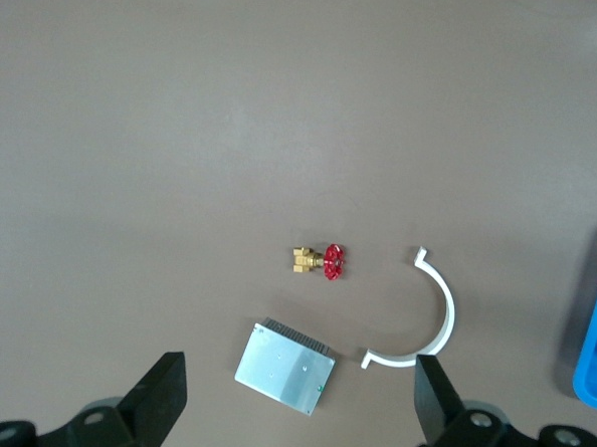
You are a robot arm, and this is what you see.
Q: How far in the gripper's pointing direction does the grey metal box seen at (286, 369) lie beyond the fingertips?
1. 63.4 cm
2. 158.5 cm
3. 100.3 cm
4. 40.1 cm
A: 4
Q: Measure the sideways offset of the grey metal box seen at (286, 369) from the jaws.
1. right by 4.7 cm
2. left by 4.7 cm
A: 2
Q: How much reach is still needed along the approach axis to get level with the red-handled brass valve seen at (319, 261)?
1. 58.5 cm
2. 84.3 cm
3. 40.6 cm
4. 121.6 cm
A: 3
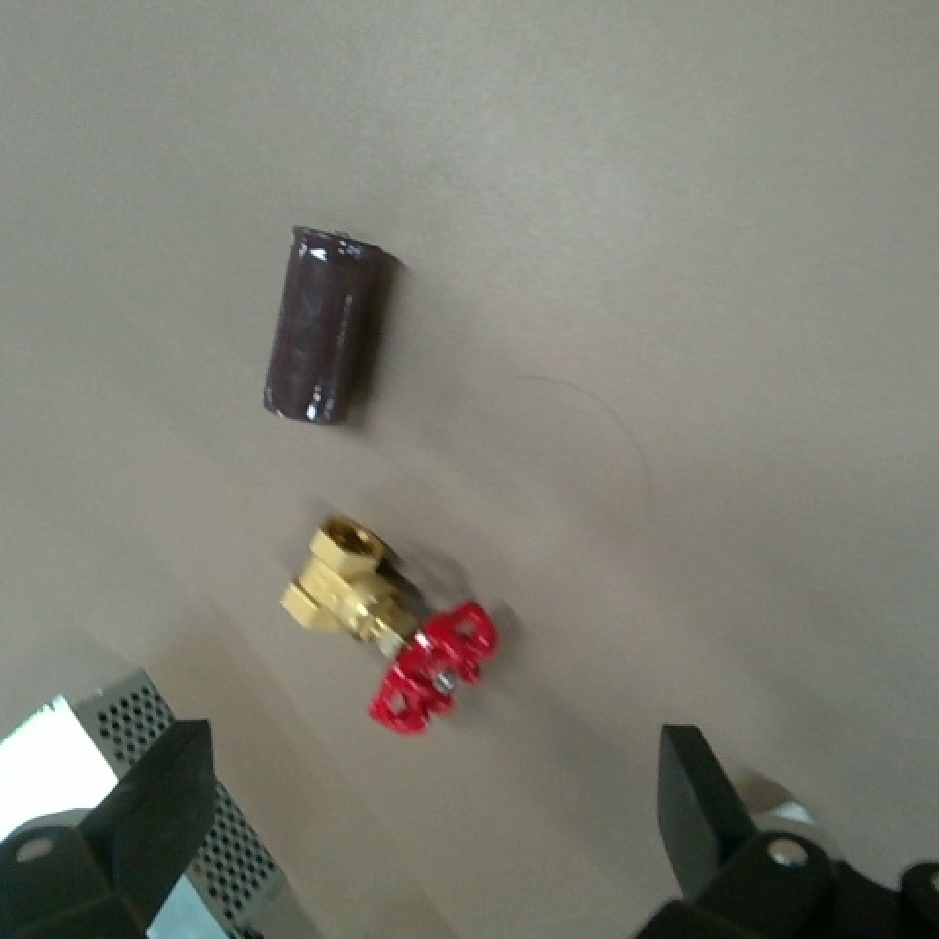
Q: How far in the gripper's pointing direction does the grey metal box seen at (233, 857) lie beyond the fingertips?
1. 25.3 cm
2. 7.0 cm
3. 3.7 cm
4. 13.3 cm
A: 4
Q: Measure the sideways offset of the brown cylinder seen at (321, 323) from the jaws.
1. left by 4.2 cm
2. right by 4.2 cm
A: 1
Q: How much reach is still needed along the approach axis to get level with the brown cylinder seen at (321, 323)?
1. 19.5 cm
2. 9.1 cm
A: 2
